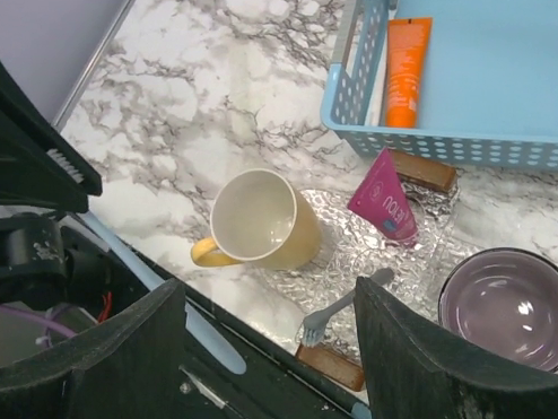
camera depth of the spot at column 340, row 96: 0.412 m
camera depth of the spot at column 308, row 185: 0.478 m
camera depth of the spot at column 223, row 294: 0.482 m
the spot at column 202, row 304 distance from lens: 0.497 m
